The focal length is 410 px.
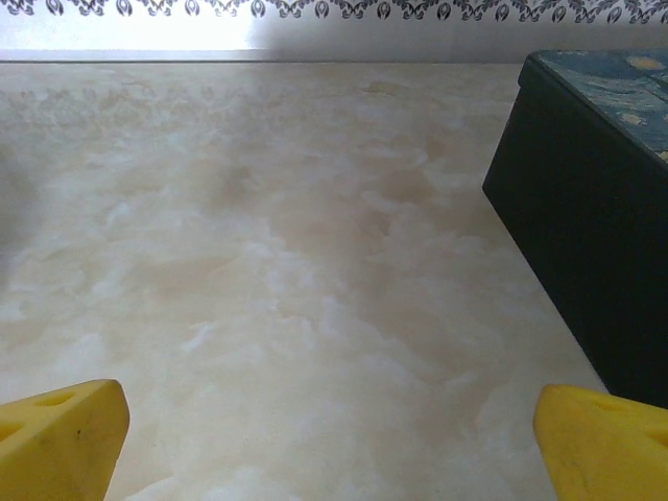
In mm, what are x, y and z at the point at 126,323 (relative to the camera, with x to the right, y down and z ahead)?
(-93, 32, 191)

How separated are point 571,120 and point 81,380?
0.24 metres

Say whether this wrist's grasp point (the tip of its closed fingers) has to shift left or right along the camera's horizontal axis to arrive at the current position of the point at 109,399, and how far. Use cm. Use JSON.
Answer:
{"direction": "left", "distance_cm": 4.8}

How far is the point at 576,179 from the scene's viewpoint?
18.5 centimetres

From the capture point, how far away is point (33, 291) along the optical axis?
0.20 m

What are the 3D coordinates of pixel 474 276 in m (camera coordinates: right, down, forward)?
(0.078, 0.012, 0.219)

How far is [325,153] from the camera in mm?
293

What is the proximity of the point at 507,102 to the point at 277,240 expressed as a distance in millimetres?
260

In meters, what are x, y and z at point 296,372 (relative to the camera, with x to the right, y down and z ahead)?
(-0.013, 0.051, 0.177)

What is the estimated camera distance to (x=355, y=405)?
0.551 feet

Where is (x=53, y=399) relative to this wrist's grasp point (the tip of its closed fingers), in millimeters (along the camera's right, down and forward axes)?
(-56, -5, -12)

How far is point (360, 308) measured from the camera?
20.1cm

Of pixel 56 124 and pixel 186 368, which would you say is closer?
pixel 186 368

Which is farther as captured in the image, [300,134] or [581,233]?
[300,134]

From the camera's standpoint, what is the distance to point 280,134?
12.17 inches

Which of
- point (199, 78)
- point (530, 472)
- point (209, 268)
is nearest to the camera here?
point (530, 472)

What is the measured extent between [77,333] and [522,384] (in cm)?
20.0

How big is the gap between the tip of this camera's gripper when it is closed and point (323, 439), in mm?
74

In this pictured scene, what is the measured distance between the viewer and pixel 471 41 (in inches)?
16.51

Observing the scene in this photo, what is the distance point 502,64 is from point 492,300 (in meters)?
0.32

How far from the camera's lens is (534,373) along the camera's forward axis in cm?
18.1

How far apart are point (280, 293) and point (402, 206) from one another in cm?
10.0

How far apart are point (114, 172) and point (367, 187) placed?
0.550ft

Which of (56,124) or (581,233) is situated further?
(56,124)

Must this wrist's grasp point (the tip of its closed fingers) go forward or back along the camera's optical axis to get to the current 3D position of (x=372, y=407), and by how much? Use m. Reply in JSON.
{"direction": "forward", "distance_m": 0.074}

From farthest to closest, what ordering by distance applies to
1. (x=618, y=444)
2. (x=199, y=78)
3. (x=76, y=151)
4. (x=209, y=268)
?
(x=199, y=78) → (x=76, y=151) → (x=209, y=268) → (x=618, y=444)

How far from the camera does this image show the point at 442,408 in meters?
0.17
